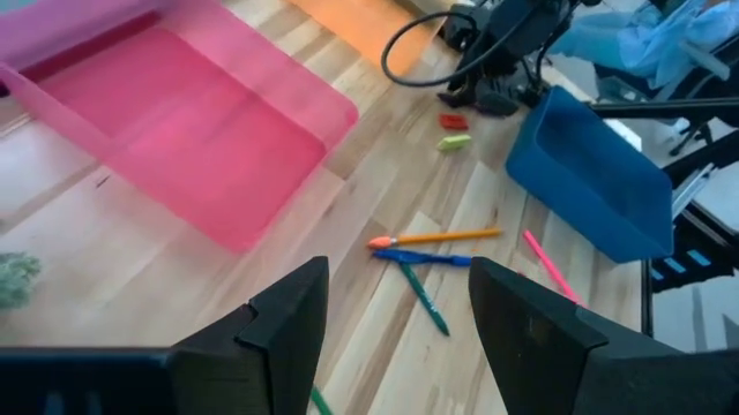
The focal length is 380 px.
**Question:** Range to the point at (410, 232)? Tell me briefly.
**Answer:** The depth of the point at (410, 232) is 16.9 in.

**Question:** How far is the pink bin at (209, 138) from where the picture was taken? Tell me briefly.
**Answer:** The pink bin at (209, 138) sits 14.8 in from the camera.

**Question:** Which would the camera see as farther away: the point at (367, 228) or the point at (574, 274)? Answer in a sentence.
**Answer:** As for the point at (367, 228) and the point at (574, 274), the farther away is the point at (574, 274).

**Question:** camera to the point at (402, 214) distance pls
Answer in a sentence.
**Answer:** The distance between the lens and the point at (402, 214) is 17.1 in.

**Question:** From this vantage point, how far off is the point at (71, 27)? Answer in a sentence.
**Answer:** The point at (71, 27) appears at a camera distance of 13.3 in.

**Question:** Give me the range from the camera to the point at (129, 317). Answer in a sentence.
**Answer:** From the lens, the point at (129, 317) is about 11.1 in away.

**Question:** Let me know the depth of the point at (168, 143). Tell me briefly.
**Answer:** The point at (168, 143) is at a depth of 14.0 in.

